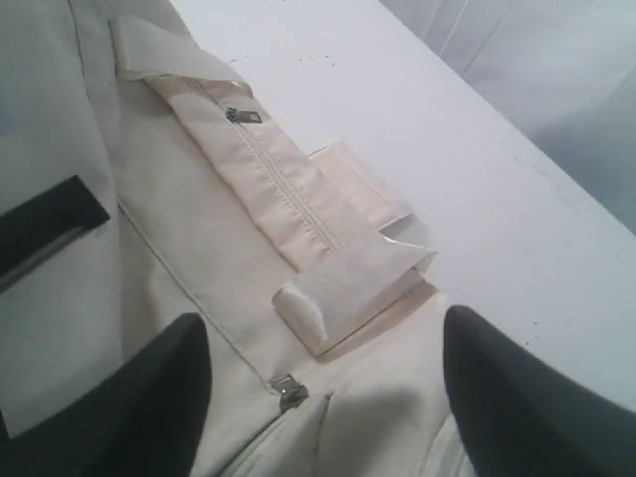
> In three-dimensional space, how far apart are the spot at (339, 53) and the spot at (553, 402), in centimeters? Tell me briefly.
As the crow flies, the spot at (339, 53) to the spot at (553, 402) is 57.3 cm.
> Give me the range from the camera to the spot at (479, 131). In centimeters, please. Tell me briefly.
The camera sees the spot at (479, 131) at a depth of 57.6 cm.
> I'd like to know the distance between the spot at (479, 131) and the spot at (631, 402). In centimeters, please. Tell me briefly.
The spot at (479, 131) and the spot at (631, 402) sit about 31.2 cm from each other.
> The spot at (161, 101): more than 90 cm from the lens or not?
Nope.
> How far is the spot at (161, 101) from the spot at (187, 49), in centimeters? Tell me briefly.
The 3D distance between the spot at (161, 101) and the spot at (187, 49) comes to 5.0 cm.
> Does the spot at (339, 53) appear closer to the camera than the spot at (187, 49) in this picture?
Nope.
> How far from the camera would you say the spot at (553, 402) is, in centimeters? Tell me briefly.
The spot at (553, 402) lies at roughly 7.5 cm from the camera.
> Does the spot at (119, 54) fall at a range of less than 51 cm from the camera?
Yep.
